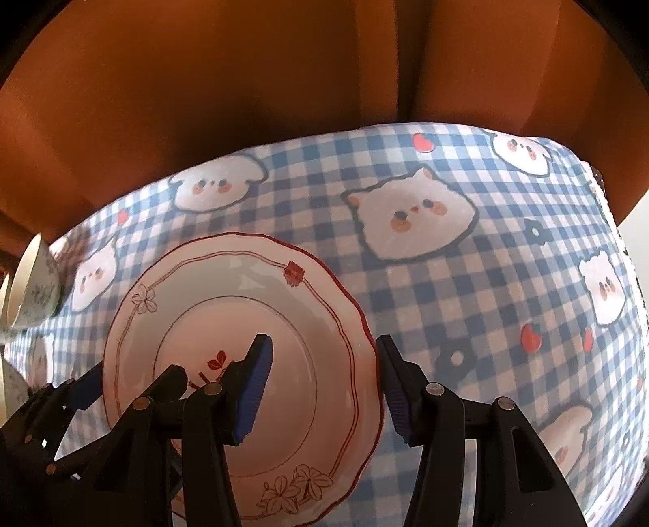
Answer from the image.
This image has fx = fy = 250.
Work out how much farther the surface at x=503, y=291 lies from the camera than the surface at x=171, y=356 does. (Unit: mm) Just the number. 22
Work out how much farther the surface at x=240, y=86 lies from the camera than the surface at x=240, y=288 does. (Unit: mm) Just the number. 36
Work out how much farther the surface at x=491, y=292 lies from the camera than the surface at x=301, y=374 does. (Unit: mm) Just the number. 39
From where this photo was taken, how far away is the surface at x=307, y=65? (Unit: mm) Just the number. 151
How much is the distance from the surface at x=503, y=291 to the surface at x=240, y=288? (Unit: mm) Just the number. 175
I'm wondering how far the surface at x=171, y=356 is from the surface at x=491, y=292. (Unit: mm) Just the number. 213
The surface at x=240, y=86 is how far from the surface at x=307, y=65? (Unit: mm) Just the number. 61
